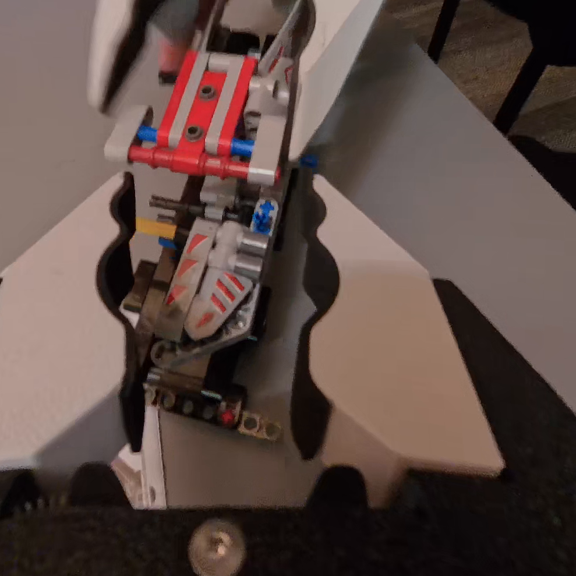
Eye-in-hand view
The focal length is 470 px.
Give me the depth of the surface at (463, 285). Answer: 21.8 cm
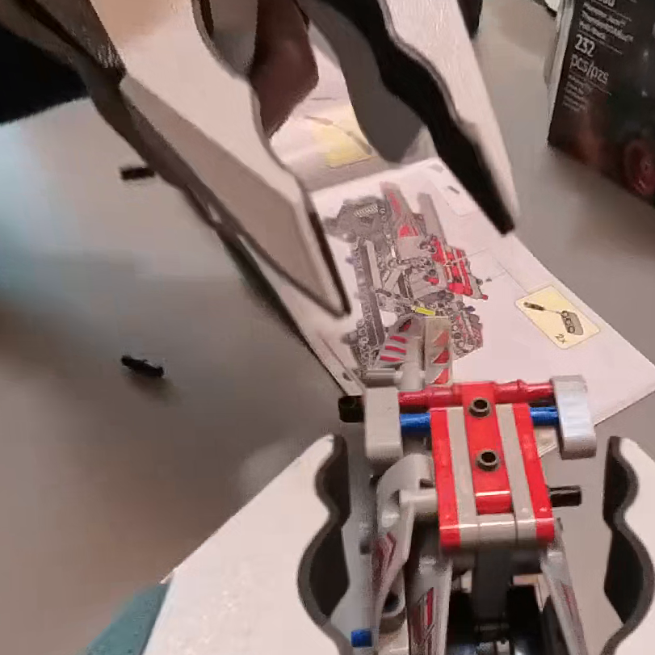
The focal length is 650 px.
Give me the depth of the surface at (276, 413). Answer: 27.3 cm
